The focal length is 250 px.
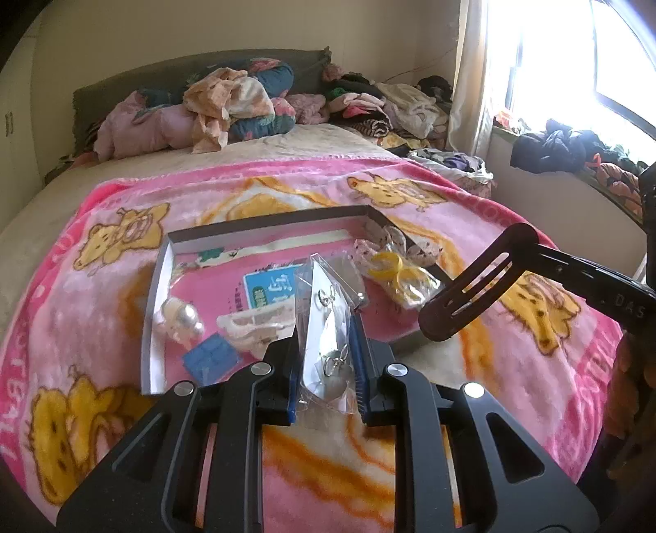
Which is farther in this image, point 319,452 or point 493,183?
point 493,183

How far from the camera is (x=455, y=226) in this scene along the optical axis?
1.408ft

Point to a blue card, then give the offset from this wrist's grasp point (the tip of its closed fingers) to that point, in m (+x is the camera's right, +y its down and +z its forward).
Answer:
(266, 287), offset (-0.065, -0.006, 0.138)

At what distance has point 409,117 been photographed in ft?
4.709

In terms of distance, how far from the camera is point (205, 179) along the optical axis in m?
0.523

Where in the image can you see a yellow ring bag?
(393,271)

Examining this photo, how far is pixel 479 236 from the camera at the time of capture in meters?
0.406

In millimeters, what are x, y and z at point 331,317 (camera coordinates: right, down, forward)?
(2, 23, 103)

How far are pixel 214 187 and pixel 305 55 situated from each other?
179.3 centimetres

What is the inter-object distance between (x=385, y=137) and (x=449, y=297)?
158.1 cm

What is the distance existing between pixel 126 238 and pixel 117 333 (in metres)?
0.216

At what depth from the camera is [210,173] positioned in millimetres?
548

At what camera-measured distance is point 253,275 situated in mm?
281

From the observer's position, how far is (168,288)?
0.252 meters

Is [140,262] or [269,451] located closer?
[269,451]

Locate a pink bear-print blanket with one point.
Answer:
[533,328]

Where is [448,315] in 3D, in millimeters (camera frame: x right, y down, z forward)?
(78, 35, 146)

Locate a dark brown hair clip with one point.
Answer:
(471, 291)

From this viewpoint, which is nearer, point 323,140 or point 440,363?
point 440,363

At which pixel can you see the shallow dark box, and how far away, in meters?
[160, 271], 0.237 meters

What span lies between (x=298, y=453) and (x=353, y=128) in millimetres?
1644

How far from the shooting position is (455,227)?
42.6 cm
